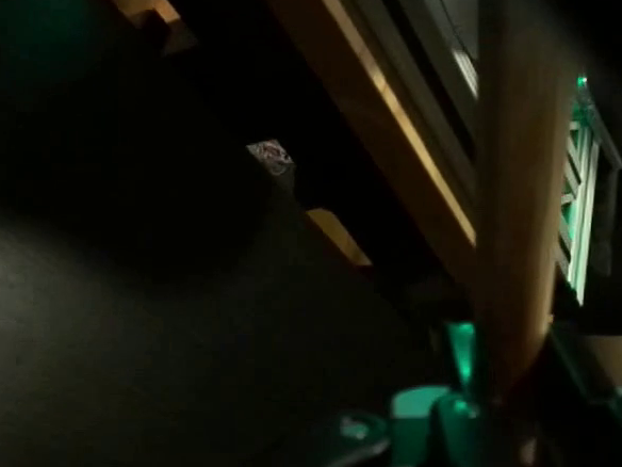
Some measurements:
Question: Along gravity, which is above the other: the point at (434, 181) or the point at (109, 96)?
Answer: Of the point at (434, 181) and the point at (109, 96), the point at (434, 181) is higher.

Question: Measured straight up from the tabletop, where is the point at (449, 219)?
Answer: Relative to the tabletop, the height of the point at (449, 219) is 6.8cm.

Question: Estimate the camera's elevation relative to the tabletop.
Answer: The lens's height over the tabletop is 26.3cm.

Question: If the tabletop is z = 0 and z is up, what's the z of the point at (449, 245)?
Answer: The point at (449, 245) is 5.8cm above the tabletop.

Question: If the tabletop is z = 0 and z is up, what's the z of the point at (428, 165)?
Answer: The point at (428, 165) is 7.3cm above the tabletop.

